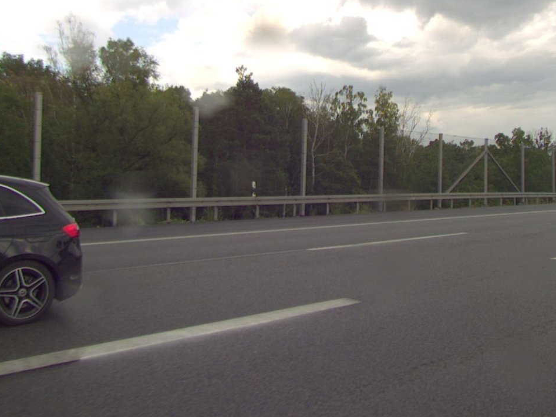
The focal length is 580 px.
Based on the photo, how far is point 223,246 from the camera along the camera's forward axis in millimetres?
12215

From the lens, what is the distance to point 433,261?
10.1m

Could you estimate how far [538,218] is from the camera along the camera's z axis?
20.5 meters

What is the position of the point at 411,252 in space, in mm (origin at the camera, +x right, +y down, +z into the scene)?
(2552, 810, 11243)

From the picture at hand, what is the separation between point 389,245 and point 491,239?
278 cm

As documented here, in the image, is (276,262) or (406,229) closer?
(276,262)

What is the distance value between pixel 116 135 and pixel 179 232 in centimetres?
2889

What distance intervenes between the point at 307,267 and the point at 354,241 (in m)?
4.01

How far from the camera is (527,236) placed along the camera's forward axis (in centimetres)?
1427

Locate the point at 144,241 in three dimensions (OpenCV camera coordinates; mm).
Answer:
(-2952, 704, 12902)

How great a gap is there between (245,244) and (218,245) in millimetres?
591

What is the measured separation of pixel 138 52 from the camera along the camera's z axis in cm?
4410

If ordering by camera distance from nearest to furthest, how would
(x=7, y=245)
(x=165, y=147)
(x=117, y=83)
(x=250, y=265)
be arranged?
(x=7, y=245), (x=250, y=265), (x=117, y=83), (x=165, y=147)

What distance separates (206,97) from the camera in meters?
60.7

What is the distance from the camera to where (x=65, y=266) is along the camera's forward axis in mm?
6118

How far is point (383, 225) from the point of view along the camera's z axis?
17.5 meters

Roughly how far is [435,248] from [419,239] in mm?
1599

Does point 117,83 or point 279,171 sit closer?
point 117,83

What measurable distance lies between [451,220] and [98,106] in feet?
93.2

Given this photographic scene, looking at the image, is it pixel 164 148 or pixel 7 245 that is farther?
pixel 164 148

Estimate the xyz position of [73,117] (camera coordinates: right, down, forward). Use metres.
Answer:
(-15.22, -6.52, 42.93)

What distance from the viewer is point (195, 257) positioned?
10331 millimetres

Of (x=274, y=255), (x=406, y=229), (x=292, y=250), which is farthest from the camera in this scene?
(x=406, y=229)
